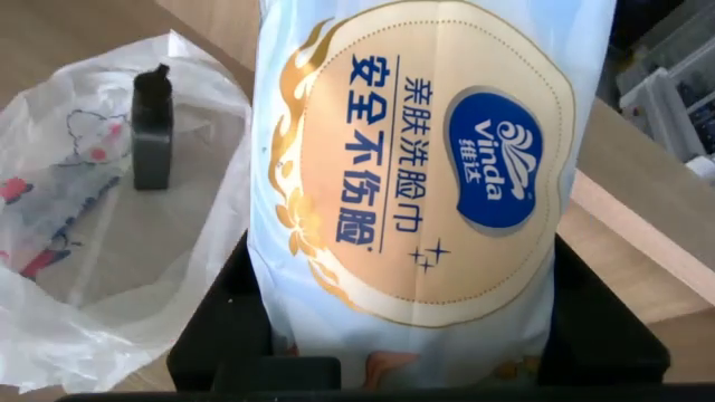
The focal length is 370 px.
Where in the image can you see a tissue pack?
[413, 168]

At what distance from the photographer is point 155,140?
361 millimetres

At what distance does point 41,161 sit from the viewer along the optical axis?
1.186 feet

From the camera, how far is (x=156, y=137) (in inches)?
14.19
